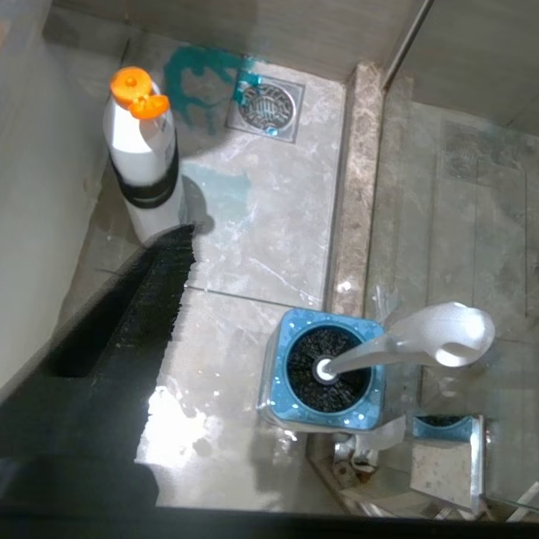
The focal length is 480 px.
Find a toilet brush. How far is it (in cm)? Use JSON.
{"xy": [433, 340], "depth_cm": 18.9}
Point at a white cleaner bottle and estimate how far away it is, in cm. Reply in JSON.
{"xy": [141, 156], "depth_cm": 40.7}
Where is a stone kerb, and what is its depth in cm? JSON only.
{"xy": [355, 173], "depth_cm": 65.2}
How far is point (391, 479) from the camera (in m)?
0.41
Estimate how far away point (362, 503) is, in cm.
48.7
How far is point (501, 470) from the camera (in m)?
0.26
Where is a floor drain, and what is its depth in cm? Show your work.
Location: (265, 108)
Opposite edges: (235, 98), (298, 114)
Span in pixels = sqrt((298 - 235)^2 + (114 - 98)^2) = 65 px
Real span ≈ 9.4 cm
Distance from the camera = focal length * real span / span in pixels = 480 * 9.4 / 65 = 69.4 cm
